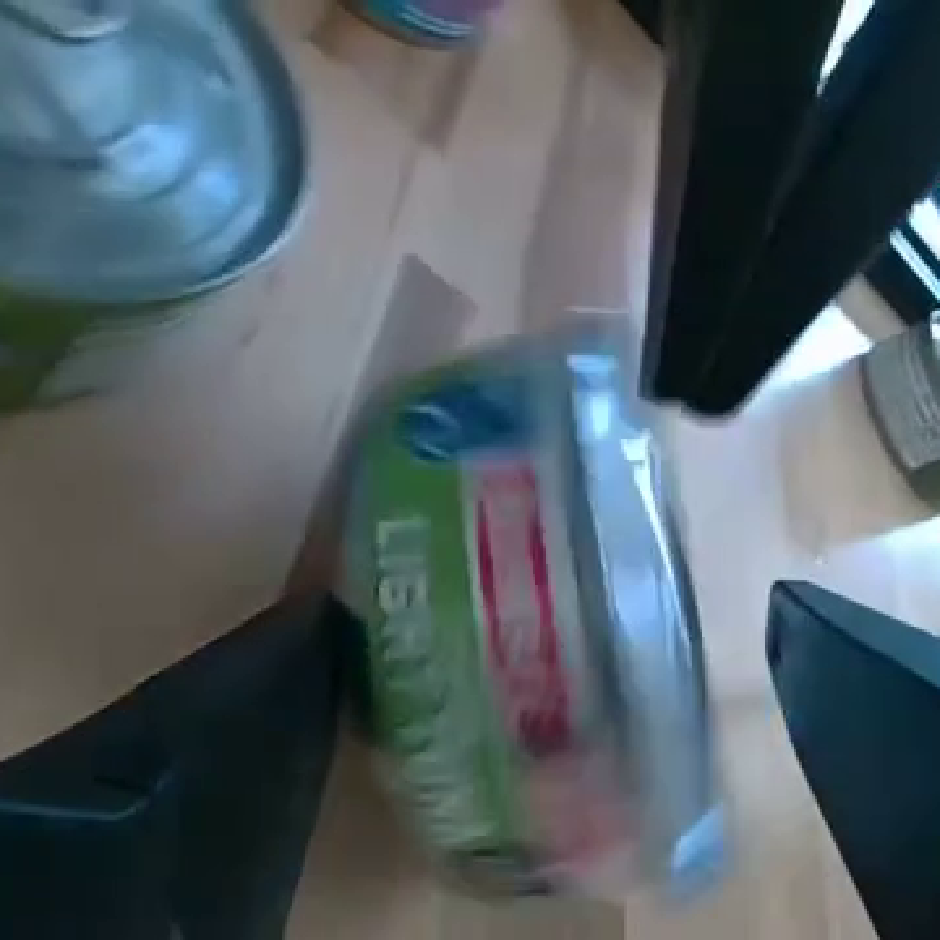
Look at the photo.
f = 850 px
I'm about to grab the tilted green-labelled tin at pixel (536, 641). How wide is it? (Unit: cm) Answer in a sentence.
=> To grasp the tilted green-labelled tin at pixel (536, 641), the gripper must open about 4.0 cm.
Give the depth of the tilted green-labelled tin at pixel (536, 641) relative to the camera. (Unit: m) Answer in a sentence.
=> Seen from the camera, the tilted green-labelled tin at pixel (536, 641) lies at a depth of 0.093 m.
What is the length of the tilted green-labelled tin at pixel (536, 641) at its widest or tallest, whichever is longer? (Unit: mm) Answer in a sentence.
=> Judging from the image, the tilted green-labelled tin at pixel (536, 641) is about 67 mm long.
